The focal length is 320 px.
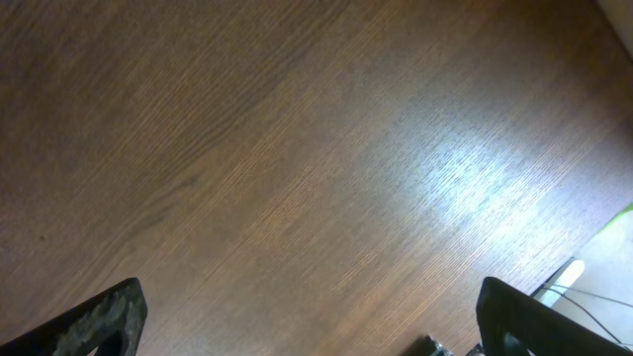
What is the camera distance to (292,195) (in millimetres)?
314

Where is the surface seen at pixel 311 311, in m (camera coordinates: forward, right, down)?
(0.350, -0.003, 0.146)

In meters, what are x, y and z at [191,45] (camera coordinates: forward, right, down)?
(0.271, -0.104, -0.111)

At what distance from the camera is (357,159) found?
12.35 inches

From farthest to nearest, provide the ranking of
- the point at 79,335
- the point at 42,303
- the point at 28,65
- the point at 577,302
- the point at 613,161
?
1. the point at 577,302
2. the point at 613,161
3. the point at 42,303
4. the point at 28,65
5. the point at 79,335

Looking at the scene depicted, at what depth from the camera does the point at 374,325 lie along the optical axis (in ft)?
1.197

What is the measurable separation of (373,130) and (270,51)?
0.387 ft

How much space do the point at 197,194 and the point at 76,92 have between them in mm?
131

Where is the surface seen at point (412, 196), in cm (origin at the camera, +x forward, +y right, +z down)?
(33.0, 10.2, 2.0)

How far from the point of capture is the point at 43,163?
28.0cm

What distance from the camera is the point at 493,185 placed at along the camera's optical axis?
1.108ft

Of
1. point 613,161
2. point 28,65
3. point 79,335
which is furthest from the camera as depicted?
point 613,161

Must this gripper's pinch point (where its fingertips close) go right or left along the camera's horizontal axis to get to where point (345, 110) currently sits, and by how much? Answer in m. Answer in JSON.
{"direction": "right", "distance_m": 0.030}

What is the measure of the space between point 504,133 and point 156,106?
0.336 meters

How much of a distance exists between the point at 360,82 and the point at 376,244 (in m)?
0.166

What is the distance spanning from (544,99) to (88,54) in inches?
16.70

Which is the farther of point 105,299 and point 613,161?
point 613,161

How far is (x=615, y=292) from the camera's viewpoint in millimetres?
392

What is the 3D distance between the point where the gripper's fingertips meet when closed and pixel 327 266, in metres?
0.251

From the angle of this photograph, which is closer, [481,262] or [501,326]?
[501,326]

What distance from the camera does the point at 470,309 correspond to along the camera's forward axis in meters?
0.375

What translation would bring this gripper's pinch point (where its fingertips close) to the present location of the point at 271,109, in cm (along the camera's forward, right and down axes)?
(19.7, -3.8, -9.6)

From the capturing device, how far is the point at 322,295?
0.347 meters

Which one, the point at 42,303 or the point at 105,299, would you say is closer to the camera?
the point at 105,299

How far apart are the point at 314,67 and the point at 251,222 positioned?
0.159 m

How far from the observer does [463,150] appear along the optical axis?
0.324 meters

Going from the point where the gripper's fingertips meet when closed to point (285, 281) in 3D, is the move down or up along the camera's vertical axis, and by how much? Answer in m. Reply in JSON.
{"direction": "down", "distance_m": 0.075}
